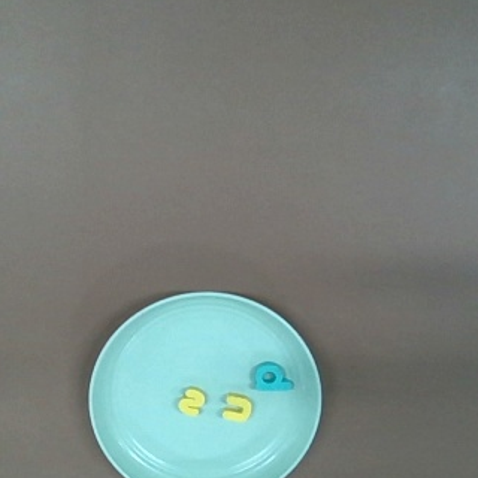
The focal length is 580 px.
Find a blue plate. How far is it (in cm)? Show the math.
Location: (208, 389)
Endpoints: (90, 399), (320, 399)
Size in the image = 320 − 90 = 230 px
Physical size ≈ 19.7 cm
Depth = focal length × physical size ÷ size in the image = 580 × 19.7 ÷ 230 = 49.7 cm
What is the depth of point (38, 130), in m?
0.458
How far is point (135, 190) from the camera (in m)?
0.469
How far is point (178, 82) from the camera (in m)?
0.448
